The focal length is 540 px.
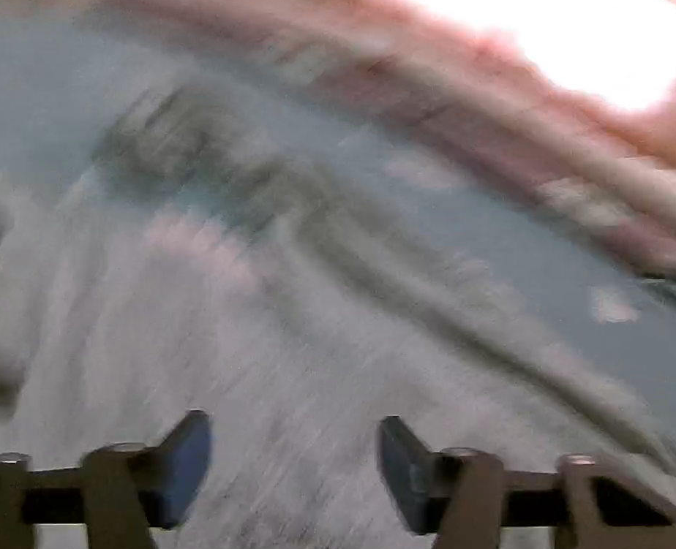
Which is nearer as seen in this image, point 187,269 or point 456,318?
point 187,269

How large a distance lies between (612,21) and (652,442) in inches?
91.15

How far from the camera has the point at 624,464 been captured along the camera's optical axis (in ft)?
1.12

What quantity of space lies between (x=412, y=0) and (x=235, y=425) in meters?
2.59

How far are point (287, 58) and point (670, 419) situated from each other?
1039 mm

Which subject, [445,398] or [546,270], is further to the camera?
[546,270]

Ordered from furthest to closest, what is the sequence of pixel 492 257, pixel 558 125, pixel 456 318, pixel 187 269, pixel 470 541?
pixel 558 125, pixel 492 257, pixel 456 318, pixel 187 269, pixel 470 541

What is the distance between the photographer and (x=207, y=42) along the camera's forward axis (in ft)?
3.95

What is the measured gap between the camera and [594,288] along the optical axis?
726 millimetres

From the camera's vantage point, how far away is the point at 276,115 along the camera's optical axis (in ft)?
2.86

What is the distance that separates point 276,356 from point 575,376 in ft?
0.79

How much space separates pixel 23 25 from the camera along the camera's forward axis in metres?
0.92

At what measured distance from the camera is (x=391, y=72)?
1084 millimetres

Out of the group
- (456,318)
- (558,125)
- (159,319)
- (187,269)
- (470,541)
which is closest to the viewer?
(470,541)

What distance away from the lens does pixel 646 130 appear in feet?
6.93

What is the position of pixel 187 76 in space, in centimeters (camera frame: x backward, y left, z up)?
(-91.3, 26.6, 36.1)

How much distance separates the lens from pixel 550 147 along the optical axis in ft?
3.24

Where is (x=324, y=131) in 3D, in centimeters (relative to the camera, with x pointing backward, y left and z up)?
(-88.9, 2.1, 23.9)

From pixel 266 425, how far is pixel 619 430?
0.27m

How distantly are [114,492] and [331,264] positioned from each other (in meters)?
0.38

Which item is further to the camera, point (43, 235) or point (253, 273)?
point (253, 273)

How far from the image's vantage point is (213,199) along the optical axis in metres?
0.50

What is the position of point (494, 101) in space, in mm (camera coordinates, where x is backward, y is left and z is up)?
(-1013, -314, 342)
